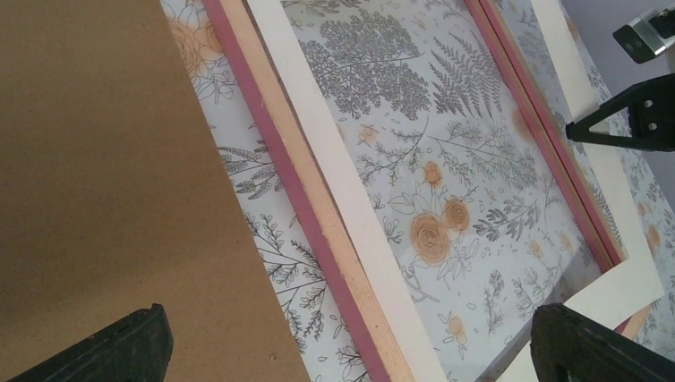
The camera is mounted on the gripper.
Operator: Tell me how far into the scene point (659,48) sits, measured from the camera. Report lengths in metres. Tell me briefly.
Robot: In this image, the depth of point (659,48) is roughly 0.34 metres.
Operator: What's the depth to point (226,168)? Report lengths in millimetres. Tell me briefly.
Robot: Point (226,168) lies at roughly 225 millimetres from the camera.
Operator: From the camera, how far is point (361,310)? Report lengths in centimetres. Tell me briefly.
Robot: The distance between the lens and point (361,310) is 22 centimetres.
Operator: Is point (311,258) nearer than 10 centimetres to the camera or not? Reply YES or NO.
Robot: NO
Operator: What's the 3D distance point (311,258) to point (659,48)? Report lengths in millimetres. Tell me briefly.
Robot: Between point (311,258) and point (659,48), the distance is 362 millimetres.
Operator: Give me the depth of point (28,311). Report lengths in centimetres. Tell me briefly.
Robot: Point (28,311) has a depth from the camera of 16 centimetres.
